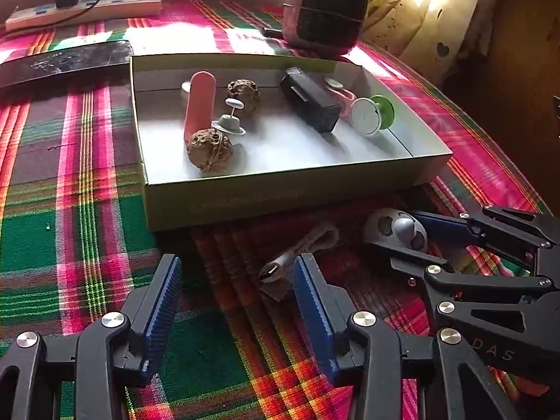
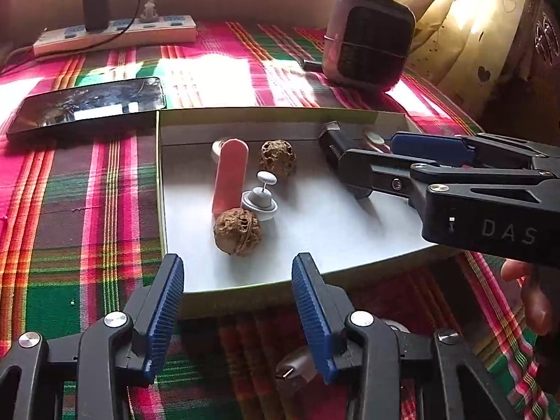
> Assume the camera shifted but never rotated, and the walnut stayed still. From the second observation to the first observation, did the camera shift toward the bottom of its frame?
Yes
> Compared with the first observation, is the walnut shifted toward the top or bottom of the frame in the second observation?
Bottom
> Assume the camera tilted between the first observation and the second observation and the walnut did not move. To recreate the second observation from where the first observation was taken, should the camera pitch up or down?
Up
